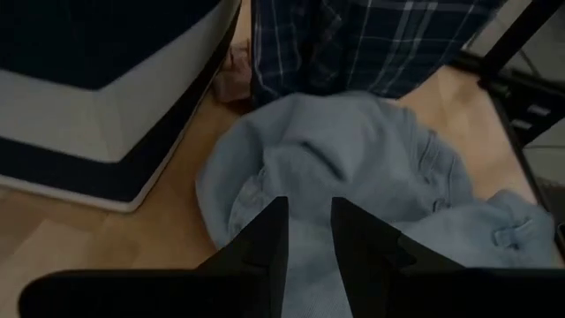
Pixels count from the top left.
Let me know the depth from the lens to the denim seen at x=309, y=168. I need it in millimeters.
190 mm

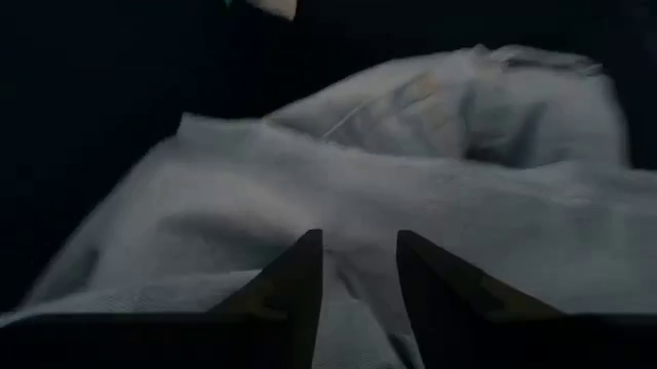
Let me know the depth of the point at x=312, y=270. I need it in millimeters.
78 mm

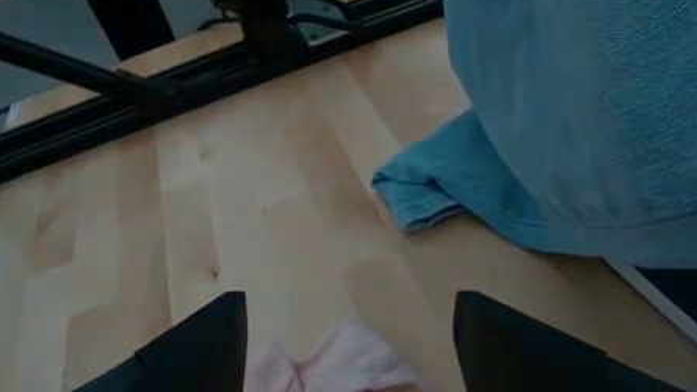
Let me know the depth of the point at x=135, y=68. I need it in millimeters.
672 mm

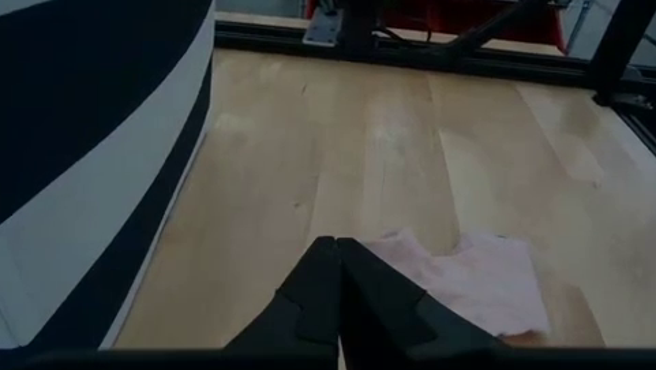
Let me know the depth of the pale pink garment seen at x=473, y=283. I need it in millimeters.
344 mm

